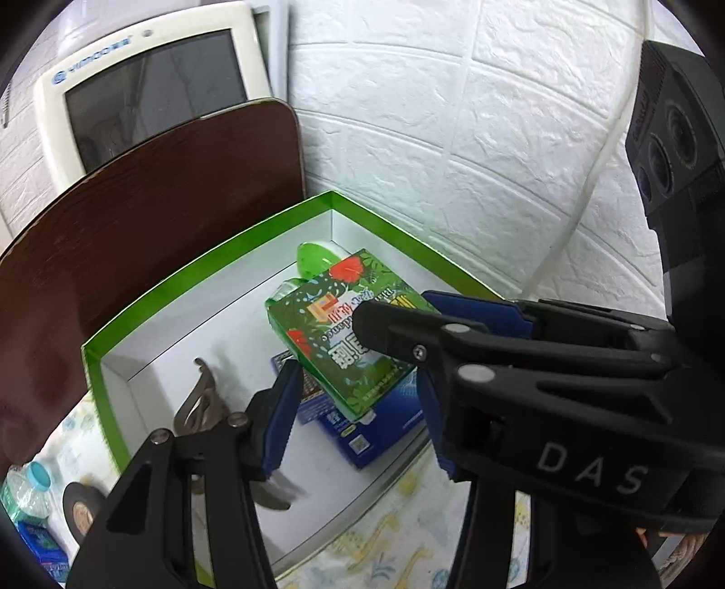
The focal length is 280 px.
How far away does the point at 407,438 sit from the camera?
181 millimetres

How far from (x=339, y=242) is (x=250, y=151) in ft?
0.454

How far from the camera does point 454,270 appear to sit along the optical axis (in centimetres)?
20.5

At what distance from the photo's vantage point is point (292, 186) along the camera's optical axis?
0.809 ft

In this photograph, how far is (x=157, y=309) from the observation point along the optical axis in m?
0.175

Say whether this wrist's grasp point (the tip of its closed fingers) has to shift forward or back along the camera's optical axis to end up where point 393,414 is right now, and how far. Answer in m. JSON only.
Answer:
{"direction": "forward", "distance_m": 0.045}

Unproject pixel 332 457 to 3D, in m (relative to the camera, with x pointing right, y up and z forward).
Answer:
(-0.022, -0.111, 0.168)

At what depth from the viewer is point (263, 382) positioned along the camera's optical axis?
0.199 m

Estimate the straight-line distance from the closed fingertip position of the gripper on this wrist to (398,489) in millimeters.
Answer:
103

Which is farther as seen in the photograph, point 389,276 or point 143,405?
point 143,405

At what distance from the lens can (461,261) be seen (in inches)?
8.96

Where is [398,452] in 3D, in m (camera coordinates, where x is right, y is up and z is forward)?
(0.025, -0.111, 0.174)

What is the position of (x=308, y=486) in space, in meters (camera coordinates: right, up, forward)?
(-0.037, -0.128, 0.153)

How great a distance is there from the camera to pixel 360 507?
0.480ft

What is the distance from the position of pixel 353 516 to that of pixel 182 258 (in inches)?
9.08

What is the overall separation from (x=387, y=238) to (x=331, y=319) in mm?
141

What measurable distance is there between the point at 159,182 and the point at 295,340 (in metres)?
0.152

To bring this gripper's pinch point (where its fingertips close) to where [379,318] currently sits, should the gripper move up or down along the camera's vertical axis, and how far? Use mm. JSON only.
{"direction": "up", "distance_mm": 27}

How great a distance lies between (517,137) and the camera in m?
0.136

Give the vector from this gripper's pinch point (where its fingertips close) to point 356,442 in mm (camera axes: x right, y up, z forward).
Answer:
(-4, -59, 31)

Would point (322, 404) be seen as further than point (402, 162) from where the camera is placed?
No

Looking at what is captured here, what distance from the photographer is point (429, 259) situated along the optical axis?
0.219 m

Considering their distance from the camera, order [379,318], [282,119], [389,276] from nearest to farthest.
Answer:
[379,318] → [389,276] → [282,119]

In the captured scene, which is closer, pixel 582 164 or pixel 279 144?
pixel 582 164

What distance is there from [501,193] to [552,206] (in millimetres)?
38

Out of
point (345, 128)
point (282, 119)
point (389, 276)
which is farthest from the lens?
point (345, 128)

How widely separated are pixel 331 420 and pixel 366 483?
52mm
